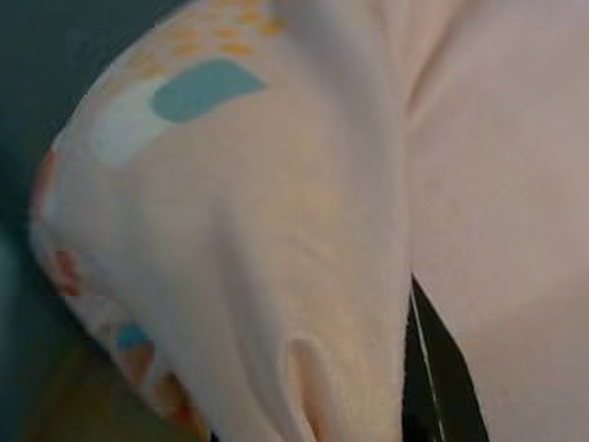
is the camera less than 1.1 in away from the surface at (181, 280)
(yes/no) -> no
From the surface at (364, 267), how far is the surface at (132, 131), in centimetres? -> 4.6 cm
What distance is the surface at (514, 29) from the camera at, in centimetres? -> The camera is 13.8 cm from the surface at (514, 29).
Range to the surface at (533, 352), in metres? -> Approximately 0.104 m.
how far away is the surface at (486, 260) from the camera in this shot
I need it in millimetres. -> 112 mm.
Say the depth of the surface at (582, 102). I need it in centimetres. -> The surface at (582, 102) sits about 13.2 cm away.
